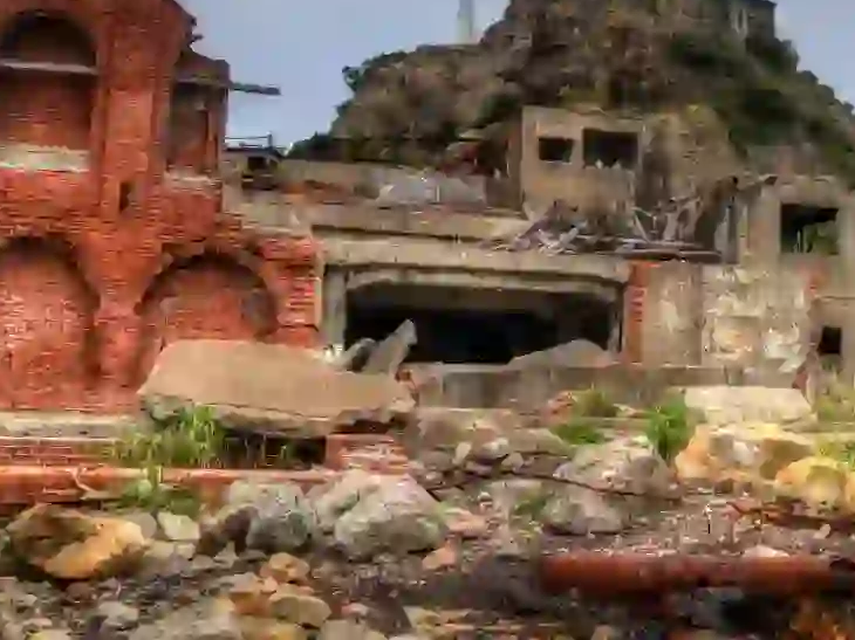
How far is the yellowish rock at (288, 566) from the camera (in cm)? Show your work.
Endpoints: (263, 564), (308, 581)
True size ~ 25.8 cm
Size in pixels = sqrt((308 - 263)**2 + (581 - 564)**2) = 48 px
Focal length ~ 1150 px
Depth = focal length * true size / size in pixels = 1150 * 25.8 / 48 = 618.1 cm
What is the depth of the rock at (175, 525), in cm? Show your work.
Endpoints: (157, 523), (200, 532)
True size ~ 25.1 cm
Size in pixels = sqrt((200 - 157)**2 + (532 - 523)**2) = 44 px
Depth = focal length * true size / size in pixels = 1150 * 25.1 / 44 = 656.0 cm
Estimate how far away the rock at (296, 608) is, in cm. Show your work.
Endpoints: (268, 598), (329, 615)
True size ~ 29.7 cm
Size in pixels = sqrt((329 - 268)**2 + (615 - 598)**2) = 63 px
Depth = focal length * true size / size in pixels = 1150 * 29.7 / 63 = 542.1 cm
